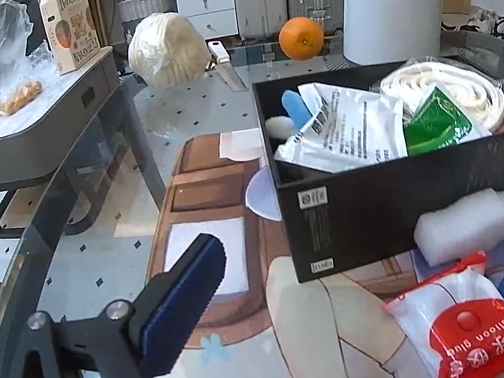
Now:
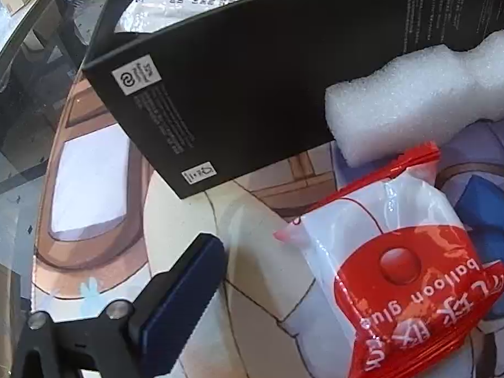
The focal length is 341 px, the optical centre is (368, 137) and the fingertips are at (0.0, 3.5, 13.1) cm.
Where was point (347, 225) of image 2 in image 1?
[435, 298]
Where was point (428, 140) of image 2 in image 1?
[480, 250]
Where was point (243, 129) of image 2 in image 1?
[362, 238]
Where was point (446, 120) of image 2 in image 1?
[491, 237]
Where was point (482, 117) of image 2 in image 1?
out of view
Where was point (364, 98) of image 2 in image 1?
[444, 222]
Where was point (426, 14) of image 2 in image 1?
[482, 168]
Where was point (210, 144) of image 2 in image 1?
[337, 246]
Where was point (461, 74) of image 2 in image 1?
[501, 207]
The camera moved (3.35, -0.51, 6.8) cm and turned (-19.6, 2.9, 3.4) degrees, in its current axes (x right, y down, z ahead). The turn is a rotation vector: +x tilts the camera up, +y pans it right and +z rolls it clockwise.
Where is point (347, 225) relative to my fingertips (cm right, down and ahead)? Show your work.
Match in image 1: (435, 298)
Lens distortion: too large to triangulate
Estimated depth ≈ 9.9 cm
Right of the camera = (x - centre x) · depth / focal length = (347 - 368) · 9.9 / 341 = -0.6 cm
Down from the camera = (y - centre y) · depth / focal length = (225 - 137) · 9.9 / 341 = 2.6 cm
From the fingertips = (right, down, depth) - fingertips = (-0.6, 2.6, 9.9) - (0.0, 3.5, 13.1) = (-0.6, -0.9, -3.2) cm
If I closed now, would that point be between the fingertips? maybe
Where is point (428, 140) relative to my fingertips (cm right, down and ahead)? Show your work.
Match in image 1: (480, 250)
Lens distortion: too large to triangulate
Estimated depth ≈ 12.8 cm
Right of the camera = (x - centre x) · depth / focal length = (428 - 368) · 12.8 / 341 = 2.3 cm
Down from the camera = (y - centre y) · depth / focal length = (140 - 137) · 12.8 / 341 = 0.1 cm
From the fingertips = (right, down, depth) - fingertips = (2.3, 0.1, 12.8) - (0.0, 3.5, 13.1) = (2.3, -3.4, -0.3) cm
If I closed now, would that point be between the fingertips? no
